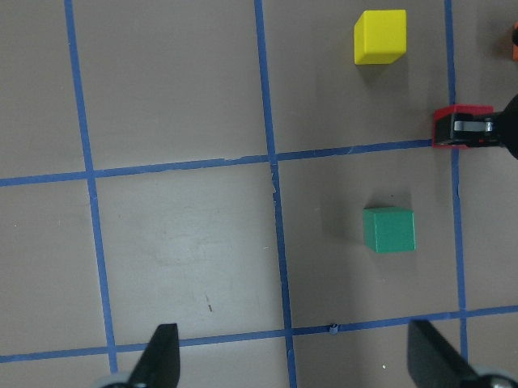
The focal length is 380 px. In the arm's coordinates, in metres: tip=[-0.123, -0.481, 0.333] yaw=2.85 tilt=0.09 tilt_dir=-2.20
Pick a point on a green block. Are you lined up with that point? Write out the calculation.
Green block: at (389, 232)
Spot straight below the gripper: (265, 230)
Gap right in the image ~ 0.147 m
Gap up in the image ~ 0.001 m
Image right, in the arm's axes = (cos(yaw), sin(yaw)) = (cos(2.85), sin(2.85)) = (-0.958, 0.287)
Image up, in the arm's axes = (-sin(yaw), cos(yaw)) = (-0.287, -0.958)
Move = gap right * image right + gap up * image up = 0.147 * (-0.958, 0.287) + 0.001 * (-0.287, -0.958) = (-0.141, 0.041) m
New position = tip + move = (-0.123, -0.481) + (-0.141, 0.041) = (-0.264, -0.440) m
Length of the move = sqrt((-0.141)**2 + 0.041**2) = 0.147 m
Lined up (within 0.02 m)? 0.147 >= 0.02, so no
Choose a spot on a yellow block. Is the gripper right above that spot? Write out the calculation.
Yellow block: at (380, 30)
Spot straight below the gripper: (265, 230)
Gap right in the image ~ 0.135 m
Gap up in the image ~ 0.237 m
Image right, in the arm's axes = (cos(yaw), sin(yaw)) = (cos(2.85), sin(2.85)) = (-0.958, 0.287)
Image up, in the arm's axes = (-sin(yaw), cos(yaw)) = (-0.287, -0.958)
Move = gap right * image right + gap up * image up = 0.135 * (-0.958, 0.287) + 0.237 * (-0.287, -0.958) = (-0.197, -0.188) m
New position = tip + move = (-0.123, -0.481) + (-0.197, -0.188) = (-0.320, -0.669) m
Length of the move = sqrt((-0.197)**2 + (-0.188)**2) = 0.272 m
Lined up (within 0.02 m)? 0.272 >= 0.02, so no
